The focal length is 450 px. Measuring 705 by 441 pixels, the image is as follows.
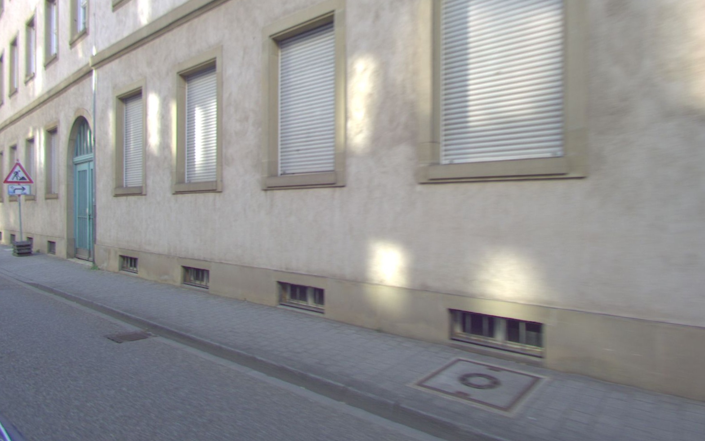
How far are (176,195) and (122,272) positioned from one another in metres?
3.01

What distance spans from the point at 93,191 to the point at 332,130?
30.2 ft

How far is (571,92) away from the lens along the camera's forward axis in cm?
407

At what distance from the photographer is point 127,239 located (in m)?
9.89

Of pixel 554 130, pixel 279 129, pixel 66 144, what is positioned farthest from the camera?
pixel 66 144

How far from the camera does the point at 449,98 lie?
191 inches

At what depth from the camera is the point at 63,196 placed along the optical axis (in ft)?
43.9

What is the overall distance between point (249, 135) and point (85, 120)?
26.8 ft

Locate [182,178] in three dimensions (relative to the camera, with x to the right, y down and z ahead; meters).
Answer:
(-3.20, -0.77, 8.48)

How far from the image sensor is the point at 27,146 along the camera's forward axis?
1672cm

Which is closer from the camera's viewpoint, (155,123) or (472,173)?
(472,173)

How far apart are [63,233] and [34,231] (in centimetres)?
348

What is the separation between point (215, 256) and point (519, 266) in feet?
16.9

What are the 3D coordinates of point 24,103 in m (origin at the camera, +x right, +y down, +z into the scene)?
(-12.35, -4.28, 16.86)

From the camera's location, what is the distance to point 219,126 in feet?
24.3

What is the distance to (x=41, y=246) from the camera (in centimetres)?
1507

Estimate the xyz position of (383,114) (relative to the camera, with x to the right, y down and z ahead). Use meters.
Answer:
(0.37, -1.21, 5.20)

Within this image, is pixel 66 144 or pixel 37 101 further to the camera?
pixel 37 101

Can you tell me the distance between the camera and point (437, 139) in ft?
15.7

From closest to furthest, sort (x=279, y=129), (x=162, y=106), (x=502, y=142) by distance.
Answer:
(x=502, y=142) → (x=279, y=129) → (x=162, y=106)

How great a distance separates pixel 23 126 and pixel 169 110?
12365mm

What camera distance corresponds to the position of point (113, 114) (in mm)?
10244

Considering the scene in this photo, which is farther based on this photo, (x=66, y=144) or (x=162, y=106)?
(x=66, y=144)
